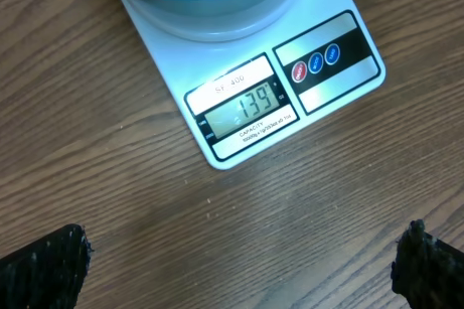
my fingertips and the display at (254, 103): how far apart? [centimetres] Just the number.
15.1
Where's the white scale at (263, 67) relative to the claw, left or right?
right
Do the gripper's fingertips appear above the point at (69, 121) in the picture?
no
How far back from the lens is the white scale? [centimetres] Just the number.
23.7
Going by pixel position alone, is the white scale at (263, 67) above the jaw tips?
yes
